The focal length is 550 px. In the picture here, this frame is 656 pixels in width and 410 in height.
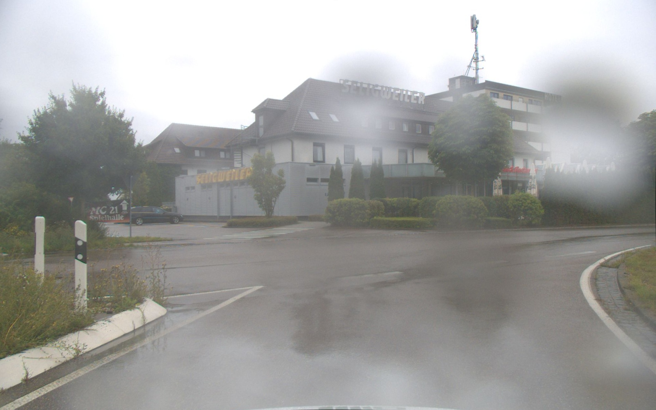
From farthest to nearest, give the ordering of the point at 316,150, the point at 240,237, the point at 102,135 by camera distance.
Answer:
1. the point at 316,150
2. the point at 240,237
3. the point at 102,135

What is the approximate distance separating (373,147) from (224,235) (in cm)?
2579

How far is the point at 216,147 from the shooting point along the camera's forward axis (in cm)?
7444

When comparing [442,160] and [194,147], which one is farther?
[194,147]

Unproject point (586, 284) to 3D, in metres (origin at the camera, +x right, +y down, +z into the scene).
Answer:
(4.26, 1.32, 9.29)

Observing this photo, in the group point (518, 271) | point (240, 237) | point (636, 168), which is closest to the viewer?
point (518, 271)

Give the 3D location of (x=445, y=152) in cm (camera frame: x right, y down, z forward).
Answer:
(662, -275, 3249)

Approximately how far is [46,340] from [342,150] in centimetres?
4192

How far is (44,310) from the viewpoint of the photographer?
5.66 metres

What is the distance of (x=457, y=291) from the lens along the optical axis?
28.9ft

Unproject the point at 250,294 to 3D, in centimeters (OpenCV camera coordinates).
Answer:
(-136, 145, 905)

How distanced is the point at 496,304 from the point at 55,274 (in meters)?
5.81

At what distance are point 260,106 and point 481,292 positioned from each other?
41.8m

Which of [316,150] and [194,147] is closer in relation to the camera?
[316,150]

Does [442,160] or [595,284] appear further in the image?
[442,160]

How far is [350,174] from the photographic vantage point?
134 ft

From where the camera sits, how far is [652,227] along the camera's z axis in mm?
7454

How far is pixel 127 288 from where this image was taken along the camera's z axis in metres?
7.51

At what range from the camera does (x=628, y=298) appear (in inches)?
312

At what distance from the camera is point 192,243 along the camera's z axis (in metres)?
21.3

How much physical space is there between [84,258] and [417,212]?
95.1 ft

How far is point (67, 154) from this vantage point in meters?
21.7

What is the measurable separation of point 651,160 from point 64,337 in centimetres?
3779
